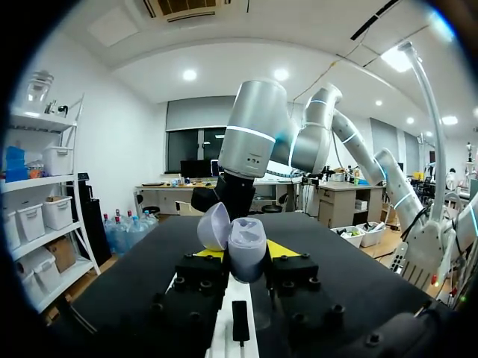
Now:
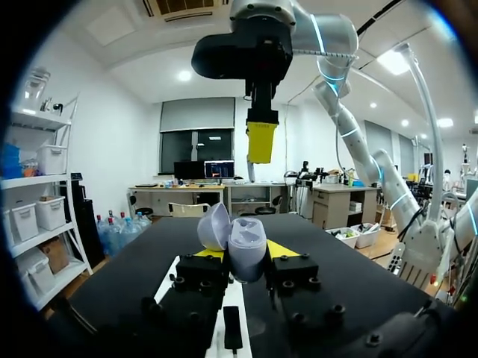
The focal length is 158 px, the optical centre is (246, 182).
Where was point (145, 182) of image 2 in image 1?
[152, 181]
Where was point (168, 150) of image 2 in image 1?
[174, 149]
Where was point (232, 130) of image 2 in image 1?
hidden
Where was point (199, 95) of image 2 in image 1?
[205, 94]
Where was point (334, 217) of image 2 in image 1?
[340, 215]
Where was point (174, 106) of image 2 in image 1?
[179, 105]
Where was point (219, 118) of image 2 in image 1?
[225, 116]
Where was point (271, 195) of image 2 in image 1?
[277, 193]
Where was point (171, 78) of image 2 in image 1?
[175, 78]
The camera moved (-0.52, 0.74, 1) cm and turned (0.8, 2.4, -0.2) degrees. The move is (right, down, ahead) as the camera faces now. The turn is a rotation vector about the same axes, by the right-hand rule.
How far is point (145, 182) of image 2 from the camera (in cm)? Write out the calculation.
In image 1: (152, 181)
Lens distortion: too large to triangulate
Depth by eye ≈ 261.2 cm
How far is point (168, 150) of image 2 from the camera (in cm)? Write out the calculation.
In image 1: (174, 149)
Lens distortion: too large to triangulate
Depth by eye ≈ 282.2 cm
